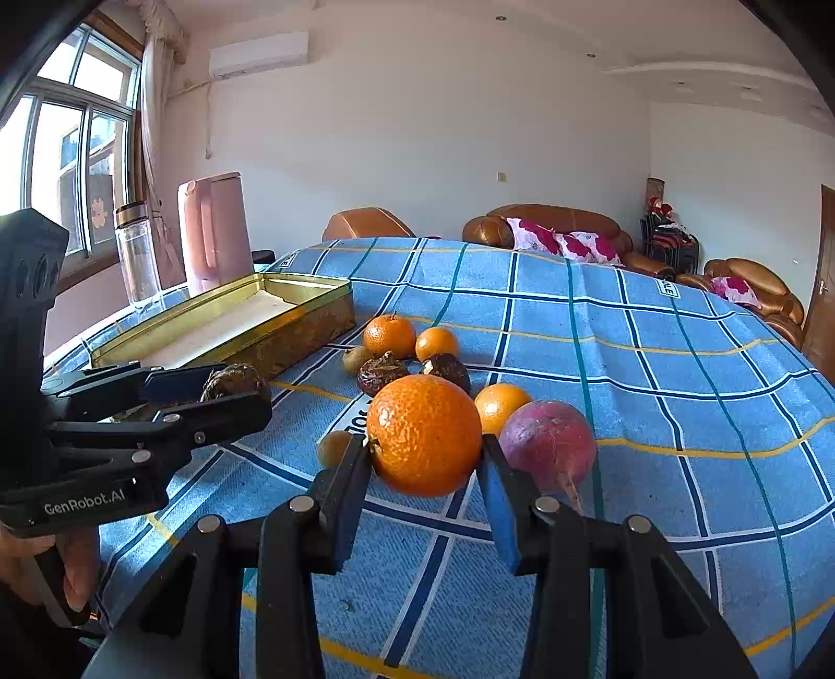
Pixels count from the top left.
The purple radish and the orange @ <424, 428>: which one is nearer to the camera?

the orange

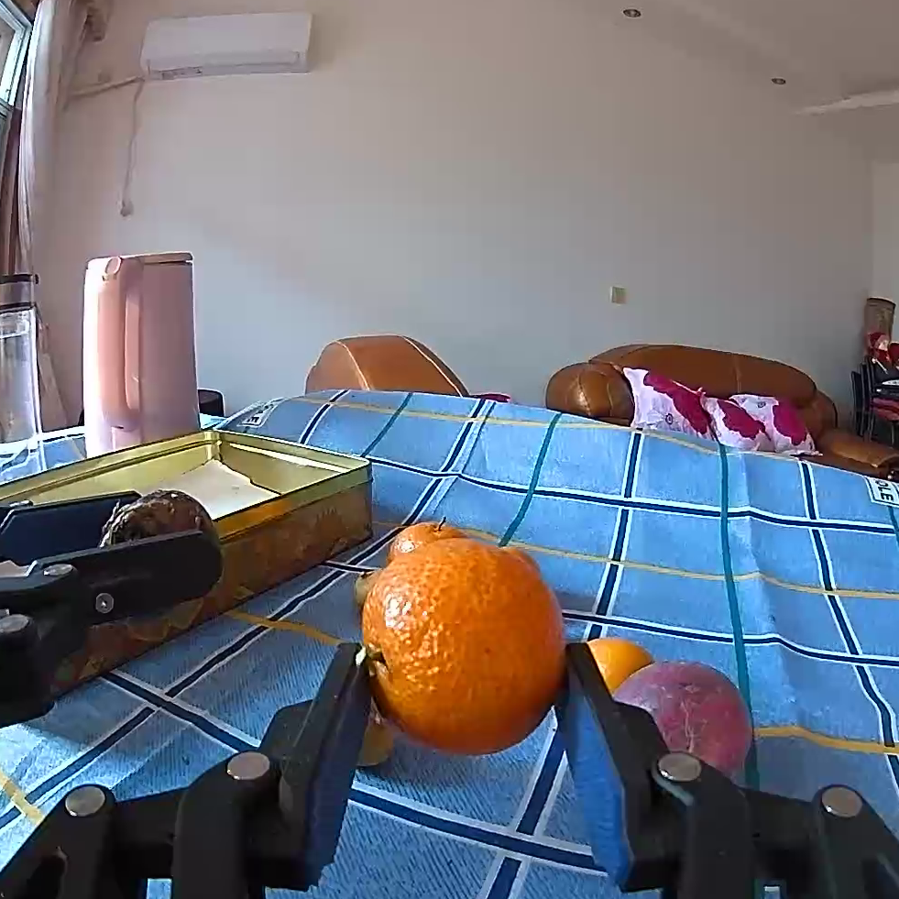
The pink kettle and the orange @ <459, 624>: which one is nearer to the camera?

the orange

